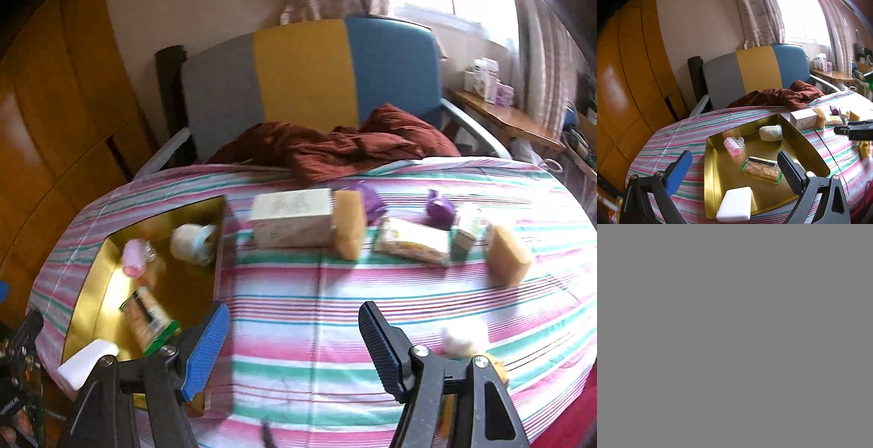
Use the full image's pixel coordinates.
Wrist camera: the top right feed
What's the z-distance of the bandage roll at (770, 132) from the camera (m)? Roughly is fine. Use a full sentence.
From the viewpoint of this photo, the bandage roll at (770, 132) is 0.31 m away.

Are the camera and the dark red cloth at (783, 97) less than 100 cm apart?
Yes.

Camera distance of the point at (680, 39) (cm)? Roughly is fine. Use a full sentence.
The estimated depth of the point at (680, 39) from the camera is 94 cm.

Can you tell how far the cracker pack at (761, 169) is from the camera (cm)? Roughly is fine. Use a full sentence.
Measured from the camera, the cracker pack at (761, 169) is 24 cm away.

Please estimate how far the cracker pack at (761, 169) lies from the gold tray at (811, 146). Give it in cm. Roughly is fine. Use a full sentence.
A straight line from the cracker pack at (761, 169) to the gold tray at (811, 146) would be 14 cm long.

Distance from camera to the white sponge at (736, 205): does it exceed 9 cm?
Yes.

